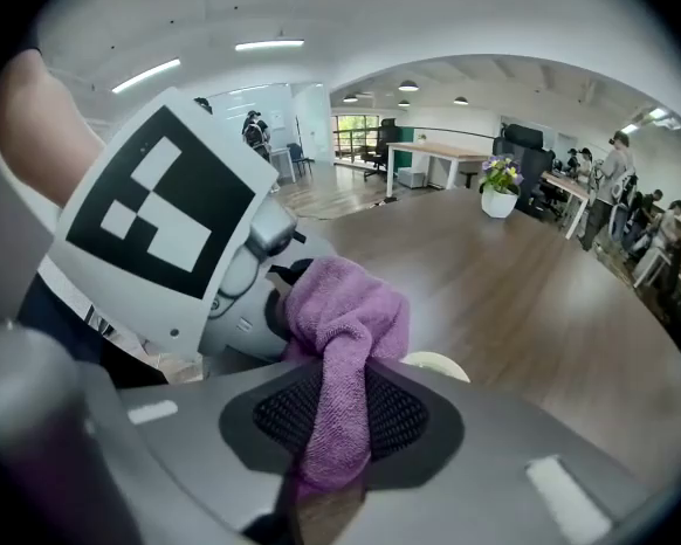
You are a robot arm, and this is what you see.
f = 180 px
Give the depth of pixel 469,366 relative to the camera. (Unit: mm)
About 139 mm.
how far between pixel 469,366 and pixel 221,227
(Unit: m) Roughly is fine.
About 0.22 m.
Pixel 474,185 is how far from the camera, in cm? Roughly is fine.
About 179 cm.
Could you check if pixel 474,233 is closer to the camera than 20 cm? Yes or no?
No.
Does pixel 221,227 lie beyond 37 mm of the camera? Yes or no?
Yes.
